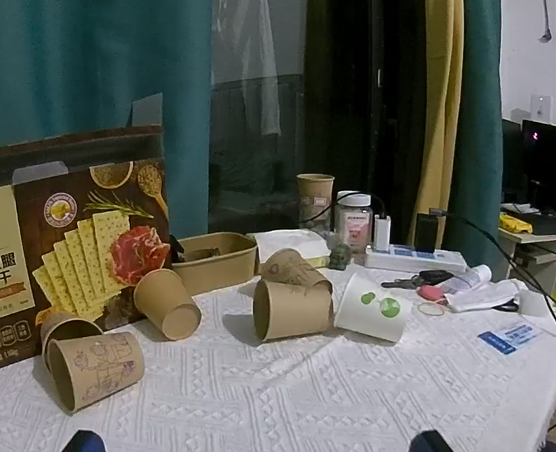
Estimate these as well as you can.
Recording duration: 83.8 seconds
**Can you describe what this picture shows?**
Several paper cups lie tipped over on a table with a white patterned cloth, with a cracker box, a brown tray and assorted small items behind them and dark teal curtains in the background.

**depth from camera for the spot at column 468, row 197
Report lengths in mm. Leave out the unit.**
1143

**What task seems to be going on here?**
The gripper seems to be about to pick up or tidy the paper cups lying on the table.

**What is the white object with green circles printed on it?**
A paper cup

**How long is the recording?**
83.8 seconds

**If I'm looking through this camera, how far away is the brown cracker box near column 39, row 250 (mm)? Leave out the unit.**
410

